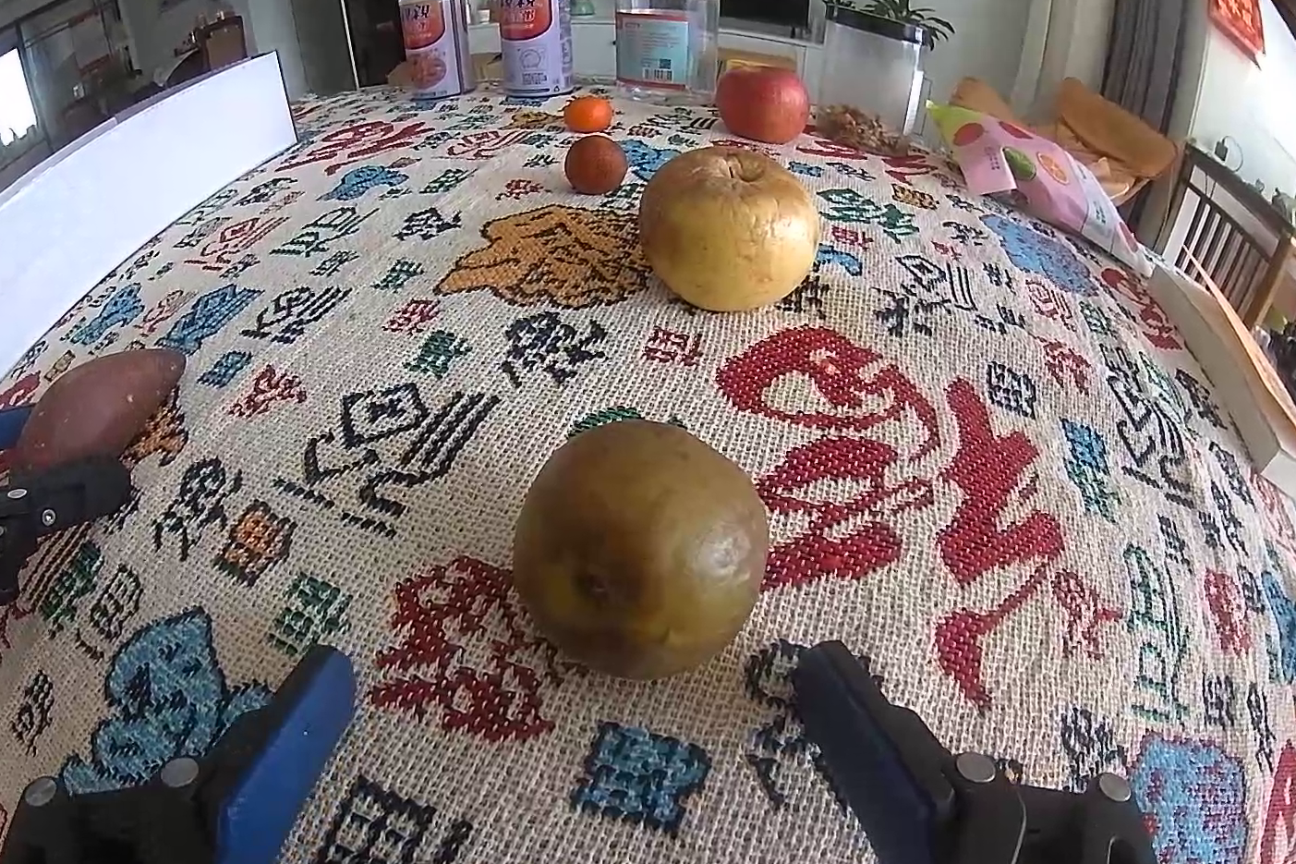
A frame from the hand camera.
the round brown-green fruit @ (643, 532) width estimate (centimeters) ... 4.5
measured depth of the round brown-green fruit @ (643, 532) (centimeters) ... 9.1
